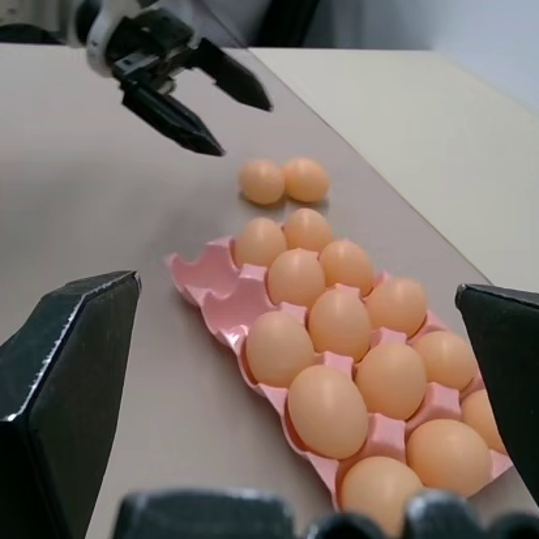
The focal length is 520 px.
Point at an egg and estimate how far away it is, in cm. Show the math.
Position in the image: (328, 411)
Edge pixels: (306, 369), (349, 455)
Span in the image = √((349 - 306)² + (455 - 369)²) = 96 px
Physical span ≈ 4.8 cm
Distance = focal length × physical span / span in the image = 520 × 4.8 / 96 = 26.0 cm
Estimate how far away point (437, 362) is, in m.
0.301
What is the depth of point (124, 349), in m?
0.092
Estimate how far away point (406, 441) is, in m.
0.275
